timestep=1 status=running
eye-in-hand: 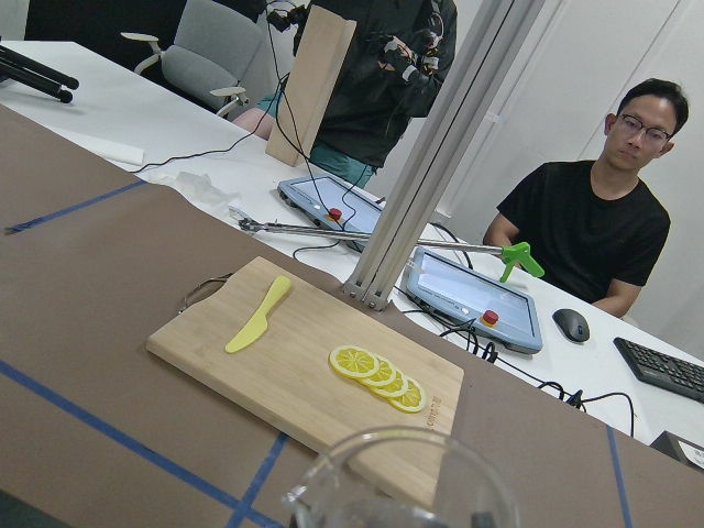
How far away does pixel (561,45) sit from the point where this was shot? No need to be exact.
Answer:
2.2 metres
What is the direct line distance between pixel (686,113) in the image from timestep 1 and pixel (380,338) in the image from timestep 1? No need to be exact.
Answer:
1.3 metres
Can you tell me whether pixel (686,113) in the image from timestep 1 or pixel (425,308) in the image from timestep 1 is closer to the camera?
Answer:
pixel (425,308) in the image from timestep 1
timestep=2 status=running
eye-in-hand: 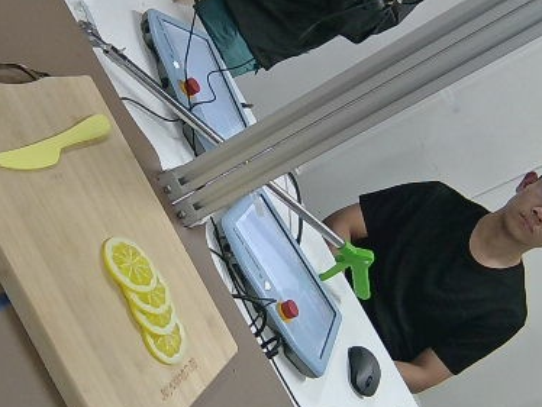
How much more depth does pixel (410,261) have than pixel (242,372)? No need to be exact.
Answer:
1.0 metres
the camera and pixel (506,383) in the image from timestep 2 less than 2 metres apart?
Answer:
nope
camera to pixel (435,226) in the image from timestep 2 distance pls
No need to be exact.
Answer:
1.7 metres
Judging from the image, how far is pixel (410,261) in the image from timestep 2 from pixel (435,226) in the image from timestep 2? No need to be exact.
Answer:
0.1 metres
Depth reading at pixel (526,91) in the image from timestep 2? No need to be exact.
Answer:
2.4 metres
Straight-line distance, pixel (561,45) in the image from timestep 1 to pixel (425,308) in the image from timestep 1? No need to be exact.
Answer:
1.8 metres
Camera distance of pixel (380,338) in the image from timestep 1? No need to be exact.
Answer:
0.7 metres
